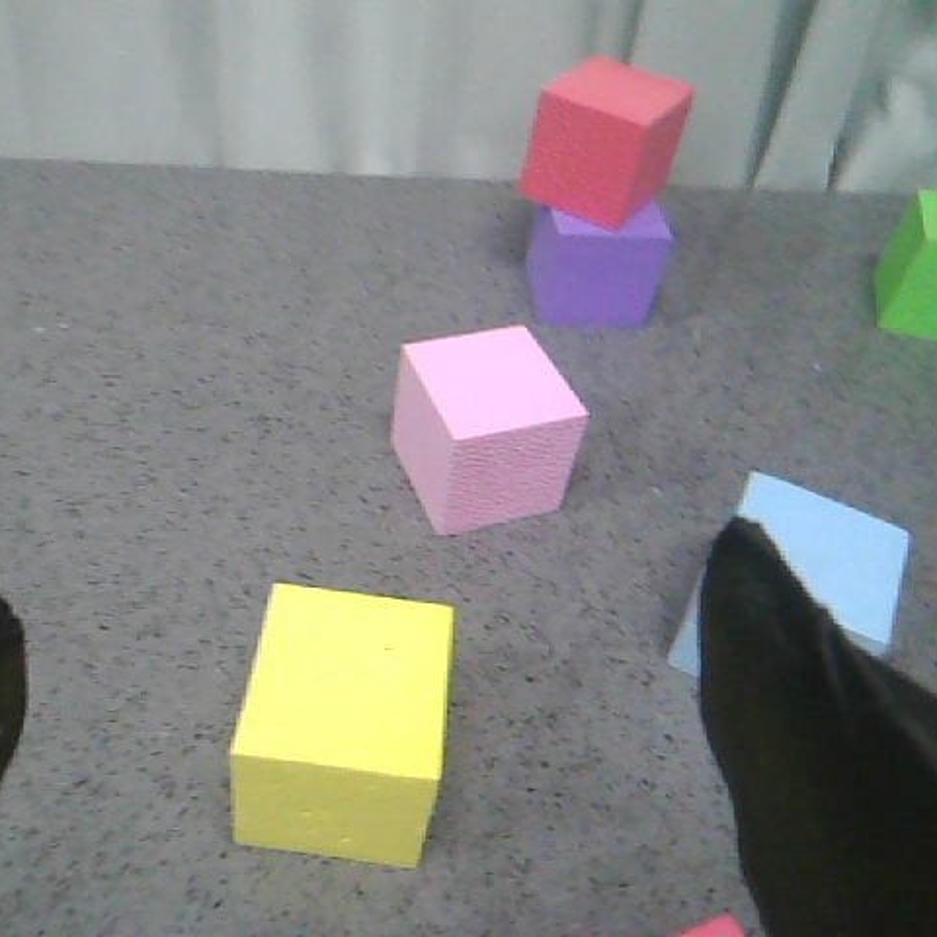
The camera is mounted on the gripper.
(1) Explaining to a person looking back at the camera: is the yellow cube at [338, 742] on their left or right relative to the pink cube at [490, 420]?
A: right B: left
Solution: A: right
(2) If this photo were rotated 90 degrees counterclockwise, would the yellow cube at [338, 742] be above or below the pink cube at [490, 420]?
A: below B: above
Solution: A: below
